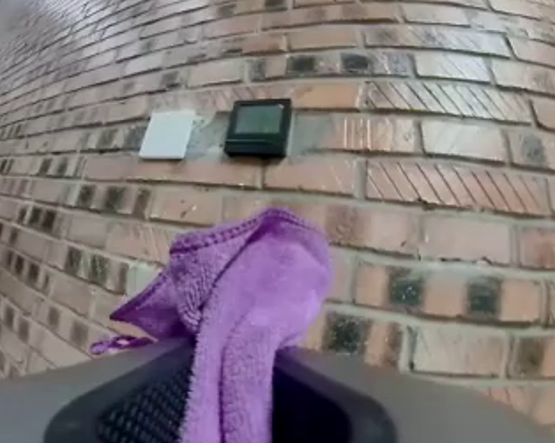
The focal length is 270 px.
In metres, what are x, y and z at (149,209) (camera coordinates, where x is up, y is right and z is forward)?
(0.018, -0.199, 0.386)

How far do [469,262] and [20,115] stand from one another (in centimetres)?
117.4

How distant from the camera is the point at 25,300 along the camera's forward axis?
41.0 centimetres

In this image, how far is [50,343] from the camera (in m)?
0.373

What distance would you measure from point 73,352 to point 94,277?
14.5cm

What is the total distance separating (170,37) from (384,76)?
1.474ft

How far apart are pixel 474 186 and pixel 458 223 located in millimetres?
52

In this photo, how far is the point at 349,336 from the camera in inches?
11.40

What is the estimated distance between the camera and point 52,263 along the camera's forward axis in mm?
412

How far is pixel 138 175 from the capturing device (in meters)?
0.405

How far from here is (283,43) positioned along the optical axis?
1.332 ft

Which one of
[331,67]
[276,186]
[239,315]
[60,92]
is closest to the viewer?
[239,315]

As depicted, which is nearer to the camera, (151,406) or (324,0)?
(151,406)

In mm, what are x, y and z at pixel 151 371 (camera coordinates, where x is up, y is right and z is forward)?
(-47, -37, 70)

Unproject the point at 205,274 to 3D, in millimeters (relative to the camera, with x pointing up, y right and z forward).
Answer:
(-20, -26, 97)

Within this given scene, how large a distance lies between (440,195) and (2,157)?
43.60 inches

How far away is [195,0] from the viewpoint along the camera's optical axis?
19.59 inches

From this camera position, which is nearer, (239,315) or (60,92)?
(239,315)

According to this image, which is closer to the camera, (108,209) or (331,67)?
(331,67)

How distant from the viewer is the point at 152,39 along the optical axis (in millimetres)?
494

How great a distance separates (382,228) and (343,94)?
195 millimetres

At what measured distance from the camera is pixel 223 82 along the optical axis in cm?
41.3

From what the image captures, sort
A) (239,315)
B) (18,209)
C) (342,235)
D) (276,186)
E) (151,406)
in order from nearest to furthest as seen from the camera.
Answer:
(151,406) → (239,315) → (342,235) → (276,186) → (18,209)
